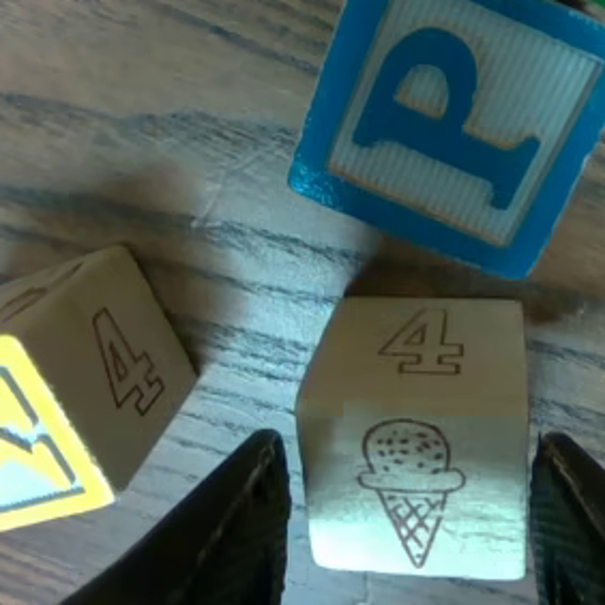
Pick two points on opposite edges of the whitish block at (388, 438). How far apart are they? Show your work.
Real span ~ 2.9 cm
Edges: (299, 438), (526, 438)
Span in the image = 526 - 299 = 227 px
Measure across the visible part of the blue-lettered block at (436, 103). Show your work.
Real span ~ 2.9 cm
Edges: (327, 59), (584, 162)
Span in the image = sqrt((584 - 327)**2 + (162 - 59)**2) = 277 px
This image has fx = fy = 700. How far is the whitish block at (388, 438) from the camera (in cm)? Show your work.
Distance from the camera = focal length * real span / span in the image = 700 * 2.9 / 227 = 8.9 cm
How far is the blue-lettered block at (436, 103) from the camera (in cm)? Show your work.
Distance from the camera = focal length * real span / span in the image = 700 * 2.9 / 277 = 7.3 cm
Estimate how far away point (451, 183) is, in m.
0.077
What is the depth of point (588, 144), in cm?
7.3
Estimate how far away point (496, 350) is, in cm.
9.9
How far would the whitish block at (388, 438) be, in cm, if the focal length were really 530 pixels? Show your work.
Distance from the camera = focal length * real span / span in the image = 530 * 2.9 / 227 = 6.8 cm
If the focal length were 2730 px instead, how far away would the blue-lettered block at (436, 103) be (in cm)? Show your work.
Distance from the camera = focal length * real span / span in the image = 2730 * 2.9 / 277 = 28.6 cm
